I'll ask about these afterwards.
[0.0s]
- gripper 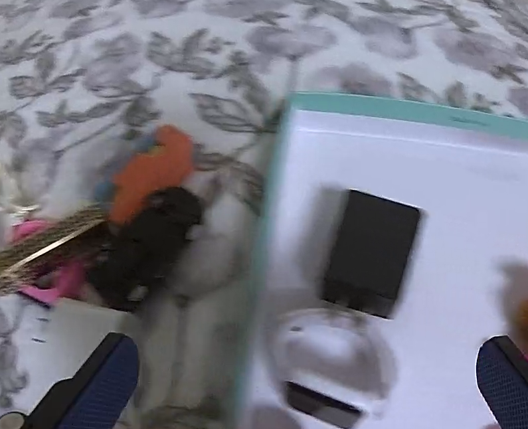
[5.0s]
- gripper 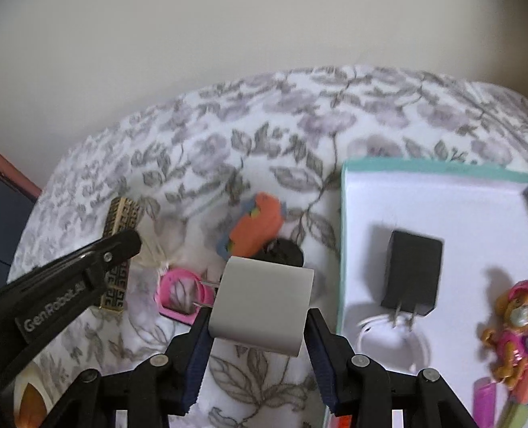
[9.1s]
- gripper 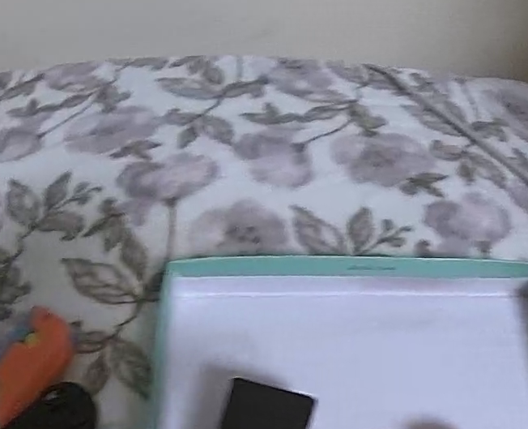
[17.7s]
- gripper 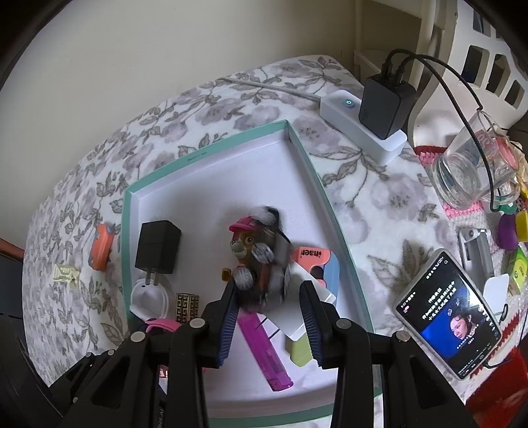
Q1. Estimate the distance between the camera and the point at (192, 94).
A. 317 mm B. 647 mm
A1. A

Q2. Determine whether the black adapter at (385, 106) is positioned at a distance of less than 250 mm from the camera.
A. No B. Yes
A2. B

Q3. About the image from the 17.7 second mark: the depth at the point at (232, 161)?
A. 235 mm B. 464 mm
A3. A

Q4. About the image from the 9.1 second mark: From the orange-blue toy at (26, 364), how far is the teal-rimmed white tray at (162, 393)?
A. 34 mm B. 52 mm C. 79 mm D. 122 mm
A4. C

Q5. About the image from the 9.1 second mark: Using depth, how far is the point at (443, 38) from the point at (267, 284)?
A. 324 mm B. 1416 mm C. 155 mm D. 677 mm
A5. A

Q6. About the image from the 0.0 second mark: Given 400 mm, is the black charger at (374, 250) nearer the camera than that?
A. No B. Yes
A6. B

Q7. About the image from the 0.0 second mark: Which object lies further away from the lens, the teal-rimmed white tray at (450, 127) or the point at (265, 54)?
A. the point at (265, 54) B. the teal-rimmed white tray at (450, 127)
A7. A

